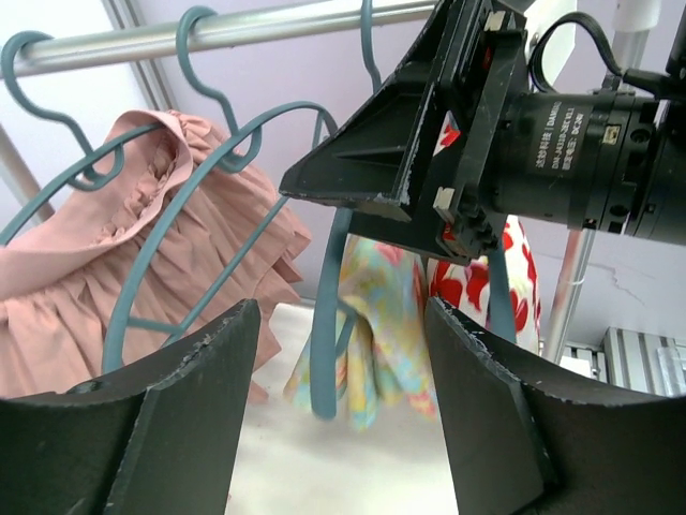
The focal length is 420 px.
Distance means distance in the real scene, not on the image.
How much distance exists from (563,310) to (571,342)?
29.1cm

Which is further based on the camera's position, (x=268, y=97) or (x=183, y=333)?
(x=268, y=97)

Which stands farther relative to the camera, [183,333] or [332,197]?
[183,333]

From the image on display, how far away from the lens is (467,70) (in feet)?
0.567

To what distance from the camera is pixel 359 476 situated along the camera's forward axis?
21.72 inches

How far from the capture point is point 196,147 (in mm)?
417

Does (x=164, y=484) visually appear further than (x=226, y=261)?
No

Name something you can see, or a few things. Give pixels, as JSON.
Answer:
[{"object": "teal hanger", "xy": [326, 322]}]

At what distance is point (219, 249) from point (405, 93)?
1.026ft

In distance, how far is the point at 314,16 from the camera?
0.273 meters

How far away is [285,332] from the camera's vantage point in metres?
0.764

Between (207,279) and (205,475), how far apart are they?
0.336 m

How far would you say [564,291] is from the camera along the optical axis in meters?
0.440

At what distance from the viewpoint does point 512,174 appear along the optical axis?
0.180 m

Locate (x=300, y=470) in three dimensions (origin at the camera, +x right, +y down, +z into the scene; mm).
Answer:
(-59, 285, 570)

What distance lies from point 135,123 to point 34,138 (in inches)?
9.67

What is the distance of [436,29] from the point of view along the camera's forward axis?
185mm

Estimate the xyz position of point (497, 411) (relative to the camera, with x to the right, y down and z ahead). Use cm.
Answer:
(3.1, 3.1, 8.5)
